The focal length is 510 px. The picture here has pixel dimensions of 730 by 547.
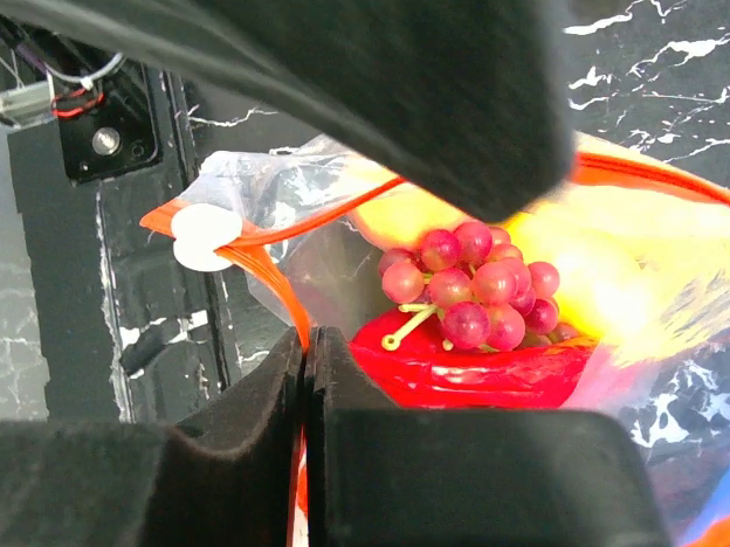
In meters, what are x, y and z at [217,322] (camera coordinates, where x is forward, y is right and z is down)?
(0.328, -0.098, 0.032)

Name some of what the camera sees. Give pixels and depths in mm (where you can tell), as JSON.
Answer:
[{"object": "orange zipper strip", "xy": [279, 290]}, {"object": "red apple", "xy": [477, 372], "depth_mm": 197}]

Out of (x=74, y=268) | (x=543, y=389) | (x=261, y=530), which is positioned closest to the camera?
(x=261, y=530)

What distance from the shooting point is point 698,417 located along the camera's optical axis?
30.3cm

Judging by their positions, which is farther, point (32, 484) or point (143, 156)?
point (143, 156)

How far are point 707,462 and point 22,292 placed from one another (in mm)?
444

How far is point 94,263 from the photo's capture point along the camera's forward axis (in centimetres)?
33.6

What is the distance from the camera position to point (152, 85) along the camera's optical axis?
0.359 metres

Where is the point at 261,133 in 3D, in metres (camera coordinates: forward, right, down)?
(0.349, -0.072, -0.097)

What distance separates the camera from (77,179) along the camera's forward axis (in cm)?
34.8

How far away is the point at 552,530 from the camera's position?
30 millimetres

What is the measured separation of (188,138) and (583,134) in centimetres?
26.2

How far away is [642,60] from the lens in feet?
1.136

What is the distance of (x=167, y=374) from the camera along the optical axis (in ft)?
1.058

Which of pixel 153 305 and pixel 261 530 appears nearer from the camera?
pixel 261 530

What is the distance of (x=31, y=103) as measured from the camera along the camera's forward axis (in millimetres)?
362

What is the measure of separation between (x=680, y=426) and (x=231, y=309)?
0.280 metres

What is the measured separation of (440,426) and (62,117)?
1.349 ft
